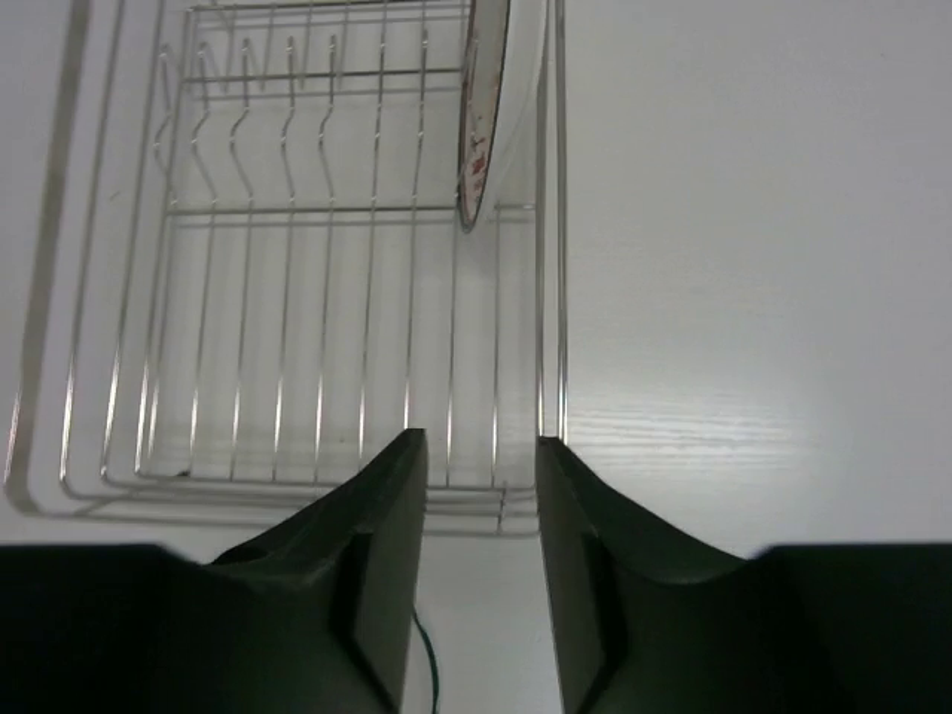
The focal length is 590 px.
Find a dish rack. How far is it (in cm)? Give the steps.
Pixel: (262, 296)
Endpoints: (37, 251), (562, 271)
Size in pixels = sqrt((562 - 37)^2 + (271 - 251)^2) = 525 px
Actual size: about 41.7 cm
Depth = focal length * actual size / size in pixels = 590 * 41.7 / 525 = 46.9 cm
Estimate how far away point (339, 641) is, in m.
0.066
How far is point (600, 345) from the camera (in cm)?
41.1
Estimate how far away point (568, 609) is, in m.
0.099
